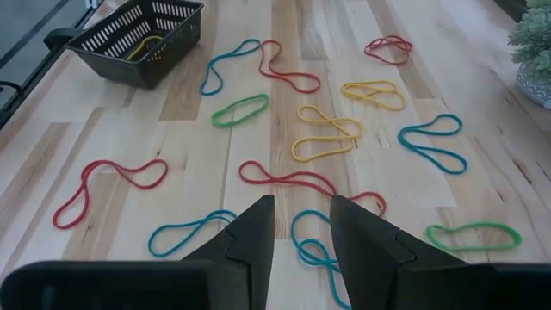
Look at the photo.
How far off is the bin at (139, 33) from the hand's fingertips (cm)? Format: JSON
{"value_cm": 43.3}
